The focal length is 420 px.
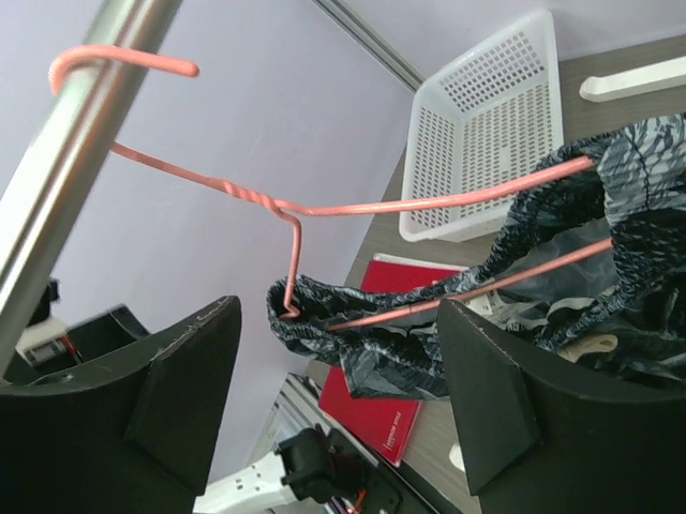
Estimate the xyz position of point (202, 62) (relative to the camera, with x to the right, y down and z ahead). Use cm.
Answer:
(-24.9, -33.9, 72.8)

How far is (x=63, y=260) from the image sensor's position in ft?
2.199

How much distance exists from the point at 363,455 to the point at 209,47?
74.2 cm

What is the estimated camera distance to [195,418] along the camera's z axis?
0.105 meters

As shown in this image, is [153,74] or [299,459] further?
[153,74]

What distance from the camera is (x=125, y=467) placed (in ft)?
0.239

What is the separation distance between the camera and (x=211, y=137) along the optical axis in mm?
759

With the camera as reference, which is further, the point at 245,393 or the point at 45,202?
the point at 245,393

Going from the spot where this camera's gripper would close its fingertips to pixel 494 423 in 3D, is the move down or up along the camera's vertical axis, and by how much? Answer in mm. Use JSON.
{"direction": "down", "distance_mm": 19}

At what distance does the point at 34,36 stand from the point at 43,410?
2.461 ft

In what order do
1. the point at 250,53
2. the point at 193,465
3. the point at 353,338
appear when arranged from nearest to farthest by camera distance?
the point at 193,465 → the point at 353,338 → the point at 250,53

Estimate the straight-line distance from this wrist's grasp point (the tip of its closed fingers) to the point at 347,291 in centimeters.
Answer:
13.9

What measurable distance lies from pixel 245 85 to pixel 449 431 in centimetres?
68.1

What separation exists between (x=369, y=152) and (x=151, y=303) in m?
0.548

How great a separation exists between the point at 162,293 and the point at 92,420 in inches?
29.92

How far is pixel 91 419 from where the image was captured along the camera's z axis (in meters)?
0.063

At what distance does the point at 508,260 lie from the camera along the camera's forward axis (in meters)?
0.199

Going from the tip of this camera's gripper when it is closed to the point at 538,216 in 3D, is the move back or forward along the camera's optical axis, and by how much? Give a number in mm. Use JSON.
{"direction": "forward", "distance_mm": 23}

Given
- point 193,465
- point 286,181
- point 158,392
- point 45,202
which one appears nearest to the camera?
point 158,392

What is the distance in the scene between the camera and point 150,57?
0.129 m

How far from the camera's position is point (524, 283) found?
0.263 meters

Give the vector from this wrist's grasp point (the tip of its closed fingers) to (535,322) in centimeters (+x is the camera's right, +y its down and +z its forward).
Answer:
(12.8, 2.6, 12.5)

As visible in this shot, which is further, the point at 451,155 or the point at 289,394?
the point at 289,394

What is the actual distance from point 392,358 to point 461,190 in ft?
1.740

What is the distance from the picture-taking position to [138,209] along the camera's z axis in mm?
717

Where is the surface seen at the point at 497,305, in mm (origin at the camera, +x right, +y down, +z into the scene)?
(96, 31, 263)

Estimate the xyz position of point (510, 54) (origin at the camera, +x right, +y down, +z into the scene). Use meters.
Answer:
(0.279, -0.341, 0.699)
